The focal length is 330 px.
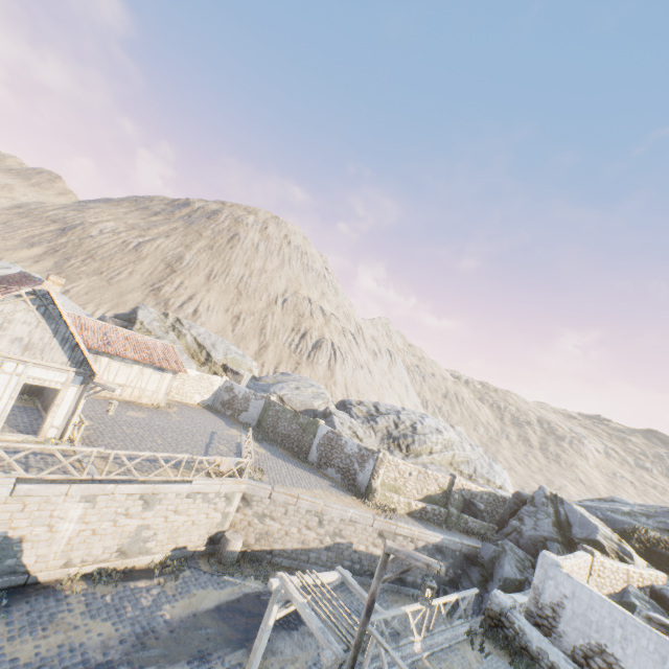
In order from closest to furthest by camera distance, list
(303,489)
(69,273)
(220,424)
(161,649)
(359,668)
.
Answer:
1. (359,668)
2. (161,649)
3. (303,489)
4. (220,424)
5. (69,273)

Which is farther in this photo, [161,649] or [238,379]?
[238,379]

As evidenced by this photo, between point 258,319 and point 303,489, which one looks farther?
point 258,319

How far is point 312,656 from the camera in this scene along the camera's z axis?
1220cm

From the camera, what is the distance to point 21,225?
6350cm

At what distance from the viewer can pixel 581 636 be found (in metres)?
10.4

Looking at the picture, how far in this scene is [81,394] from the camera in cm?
1405

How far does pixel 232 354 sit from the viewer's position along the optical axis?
121 feet

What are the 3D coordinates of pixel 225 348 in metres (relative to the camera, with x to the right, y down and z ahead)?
(-12.13, 1.57, 37.16)

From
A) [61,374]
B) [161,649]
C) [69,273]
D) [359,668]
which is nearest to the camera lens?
[359,668]

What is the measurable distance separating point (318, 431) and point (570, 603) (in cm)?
1752

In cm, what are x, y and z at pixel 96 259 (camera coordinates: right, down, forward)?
(-4206, -1322, 5916)

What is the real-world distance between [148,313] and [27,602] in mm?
29762

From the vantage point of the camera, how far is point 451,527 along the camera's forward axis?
73.3 ft

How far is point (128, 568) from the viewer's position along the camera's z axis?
517 inches

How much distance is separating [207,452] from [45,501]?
8.93 metres

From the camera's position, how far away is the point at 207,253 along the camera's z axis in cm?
7225

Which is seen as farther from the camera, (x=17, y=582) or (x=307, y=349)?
(x=307, y=349)

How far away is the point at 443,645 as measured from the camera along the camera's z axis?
10.0 metres

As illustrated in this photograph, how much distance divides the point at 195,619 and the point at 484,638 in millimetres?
9989

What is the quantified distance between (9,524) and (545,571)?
1758cm

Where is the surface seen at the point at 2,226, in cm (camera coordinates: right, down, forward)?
(-6145, -2003, 6194)

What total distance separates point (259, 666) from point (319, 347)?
2074 inches
